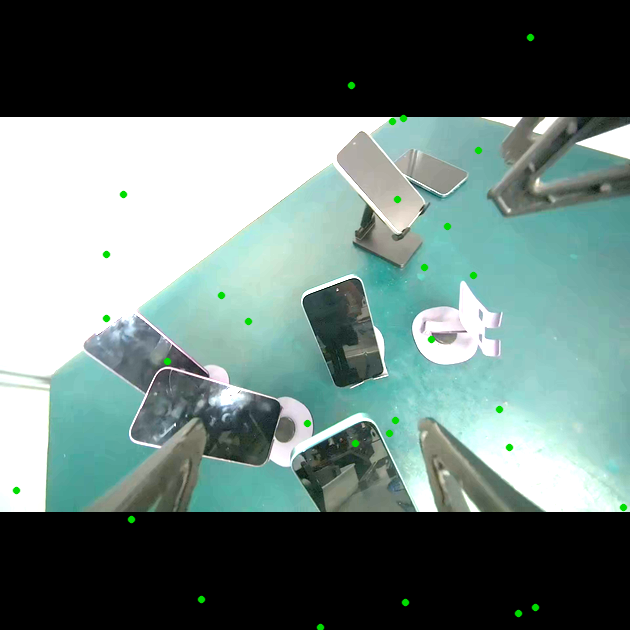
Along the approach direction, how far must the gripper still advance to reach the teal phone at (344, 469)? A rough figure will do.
4 centimetres

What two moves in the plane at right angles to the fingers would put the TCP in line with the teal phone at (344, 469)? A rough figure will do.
right 3 centimetres; down 9 centimetres

